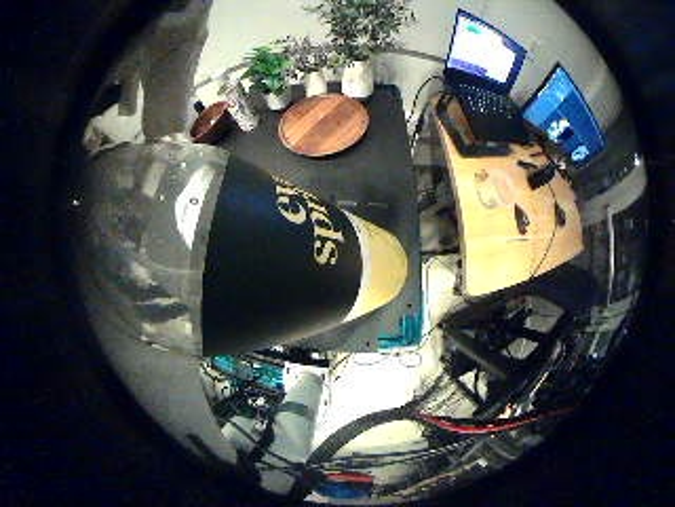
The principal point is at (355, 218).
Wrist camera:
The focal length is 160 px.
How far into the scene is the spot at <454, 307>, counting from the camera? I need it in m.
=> Looks like 1.041 m.
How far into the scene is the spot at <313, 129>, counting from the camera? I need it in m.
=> Looks like 0.400 m.
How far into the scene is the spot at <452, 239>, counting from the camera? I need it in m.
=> Looks like 1.165 m.
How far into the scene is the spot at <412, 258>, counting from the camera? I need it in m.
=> Looks like 0.353 m.
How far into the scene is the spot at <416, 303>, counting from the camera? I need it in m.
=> Looks like 0.325 m.
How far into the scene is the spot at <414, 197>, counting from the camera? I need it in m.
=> Looks like 0.394 m.
